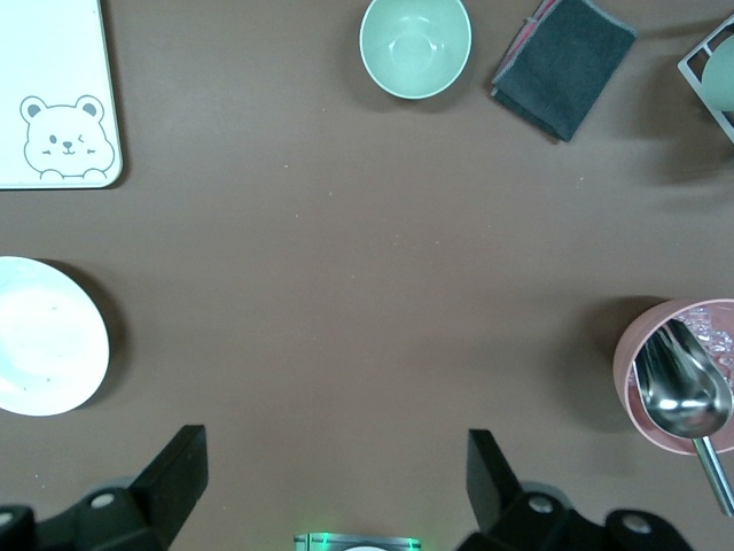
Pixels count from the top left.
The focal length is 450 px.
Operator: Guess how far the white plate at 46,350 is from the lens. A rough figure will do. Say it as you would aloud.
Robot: sixty-two centimetres
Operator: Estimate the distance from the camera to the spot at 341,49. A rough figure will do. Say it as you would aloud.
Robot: fifty-three centimetres
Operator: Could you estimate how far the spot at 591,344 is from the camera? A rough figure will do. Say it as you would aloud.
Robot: sixty-one centimetres
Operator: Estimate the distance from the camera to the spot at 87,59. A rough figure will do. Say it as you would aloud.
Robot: fifty-four centimetres
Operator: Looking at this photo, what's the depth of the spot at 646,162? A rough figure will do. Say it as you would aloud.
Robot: fifty-five centimetres
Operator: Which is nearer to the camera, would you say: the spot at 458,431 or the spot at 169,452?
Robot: the spot at 169,452
